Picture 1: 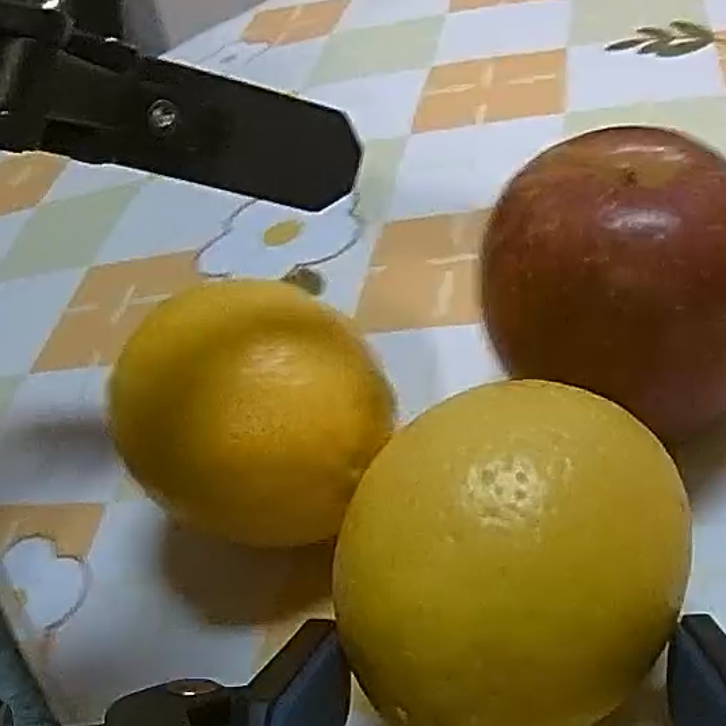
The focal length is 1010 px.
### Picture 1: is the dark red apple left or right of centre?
Right

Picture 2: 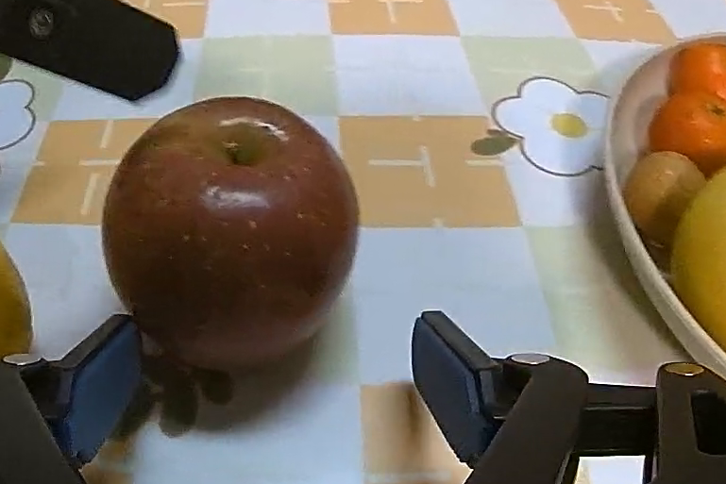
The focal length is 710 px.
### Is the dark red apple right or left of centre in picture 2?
Left

